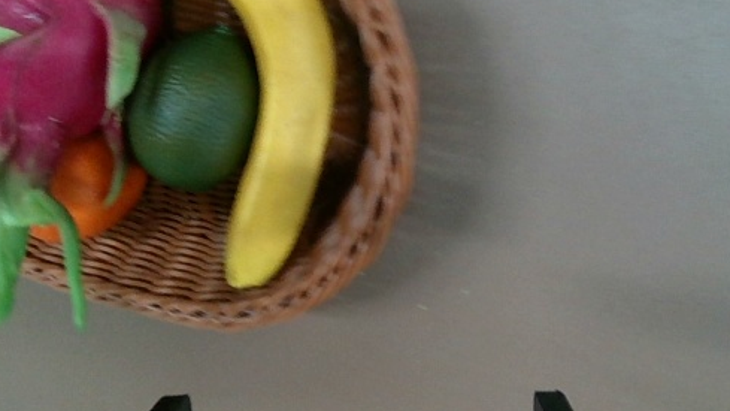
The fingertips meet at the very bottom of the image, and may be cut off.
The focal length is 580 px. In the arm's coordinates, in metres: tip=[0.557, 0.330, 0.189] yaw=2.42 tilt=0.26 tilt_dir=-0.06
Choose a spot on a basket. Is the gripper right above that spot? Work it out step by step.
Basket: at (387, 132)
Spot straight below the gripper: (447, 207)
Offset right in the image ≈ -0.020 m
Offset up in the image ≈ 0.057 m
Image right, in the arm's axes = (cos(yaw), sin(yaw)) = (cos(2.42), sin(2.42)) = (-0.751, 0.661)
Image up, in the arm's axes = (-sin(yaw), cos(yaw)) = (-0.661, -0.751)
Move = offset right × image right + offset up × image up = -0.020 × (-0.751, 0.661) + 0.057 × (-0.661, -0.751) = (-0.023, -0.056) m
Target = tip + move = (0.557, 0.330) + (-0.023, -0.056) = (0.534, 0.274) m
Length of the move = √((-0.023)² + (-0.056)²) = 0.061 m
Lined up (within 0.02 m)? 0.061 ≥ 0.02, so no
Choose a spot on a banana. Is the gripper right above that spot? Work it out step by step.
Banana: at (287, 87)
Spot straight below the gripper: (447, 207)
Offset right in the image ≈ -0.071 m
Offset up in the image ≈ 0.076 m
Image right, in the arm's axes = (cos(yaw), sin(yaw)) = (cos(2.42), sin(2.42)) = (-0.751, 0.661)
Image up, in the arm's axes = (-sin(yaw), cos(yaw)) = (-0.661, -0.751)
Move = offset right × image right + offset up × image up = -0.071 × (-0.751, 0.661) + 0.076 × (-0.661, -0.751) = (0.003, -0.104) m
Target = tip + move = (0.557, 0.330) + (0.003, -0.104) = (0.560, 0.226) m
Length of the move = √(0.003² + (-0.104)²) = 0.104 m
Lined up (within 0.02 m)? 0.104 ≥ 0.02, so no
